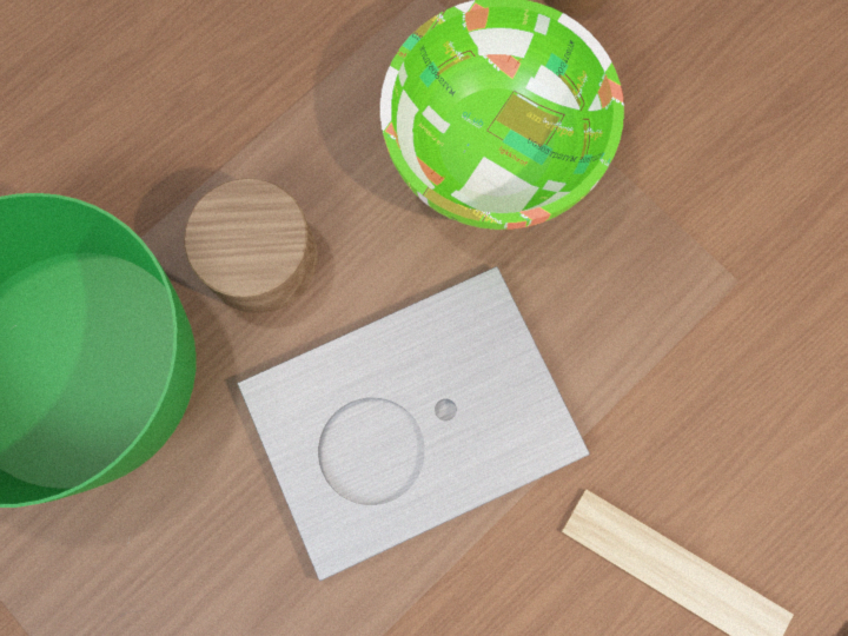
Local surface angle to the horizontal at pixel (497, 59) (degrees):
45
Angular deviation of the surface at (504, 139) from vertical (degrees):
90
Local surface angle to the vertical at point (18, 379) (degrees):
90
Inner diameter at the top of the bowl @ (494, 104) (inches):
4.1
